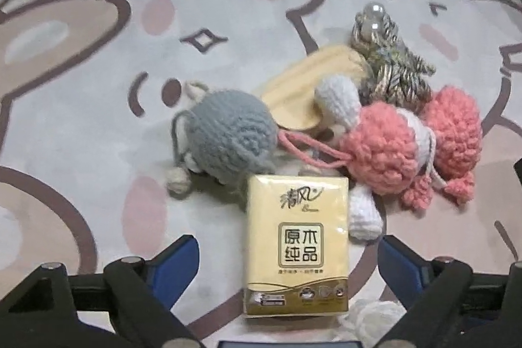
[INFO] the tan tissue pack at (x=296, y=238) width estimate (m): 0.05
[INFO] grip width for the gray knitted ball at (x=231, y=129) (m): 0.05
